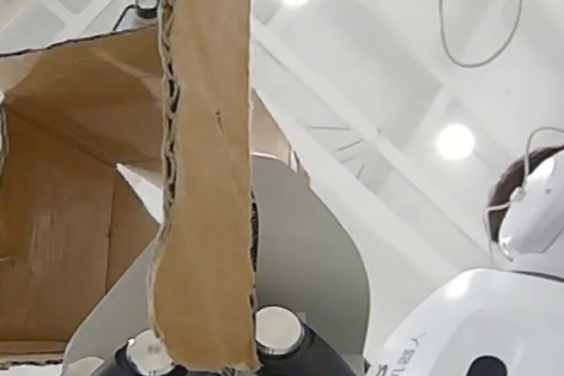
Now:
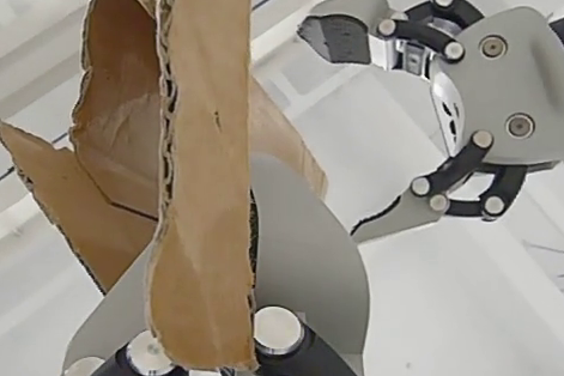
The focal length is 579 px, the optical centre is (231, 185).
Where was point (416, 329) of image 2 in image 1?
hidden
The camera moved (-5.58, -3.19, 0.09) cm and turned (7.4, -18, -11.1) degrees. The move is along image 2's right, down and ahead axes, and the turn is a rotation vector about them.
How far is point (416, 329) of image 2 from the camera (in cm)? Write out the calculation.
Match in image 1: hidden, so can't triangulate
Depth ≈ 390.8 cm
